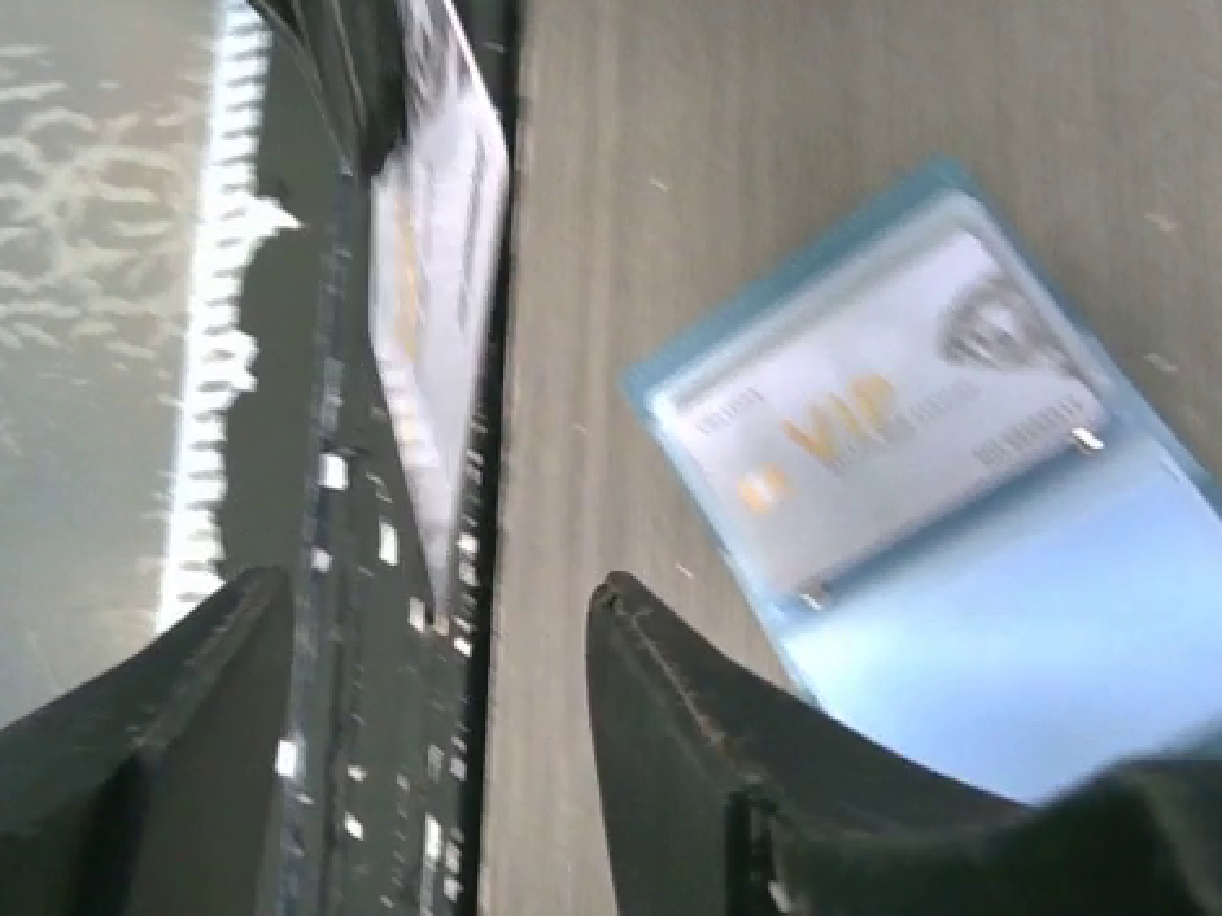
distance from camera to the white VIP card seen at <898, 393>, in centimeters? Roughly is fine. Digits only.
27
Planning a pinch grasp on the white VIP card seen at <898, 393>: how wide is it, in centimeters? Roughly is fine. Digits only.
6
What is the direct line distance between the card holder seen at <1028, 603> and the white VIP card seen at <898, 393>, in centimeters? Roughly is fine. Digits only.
6
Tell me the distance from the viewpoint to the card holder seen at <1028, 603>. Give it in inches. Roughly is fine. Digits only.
10
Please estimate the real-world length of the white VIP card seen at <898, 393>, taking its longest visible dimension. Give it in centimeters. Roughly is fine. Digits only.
9
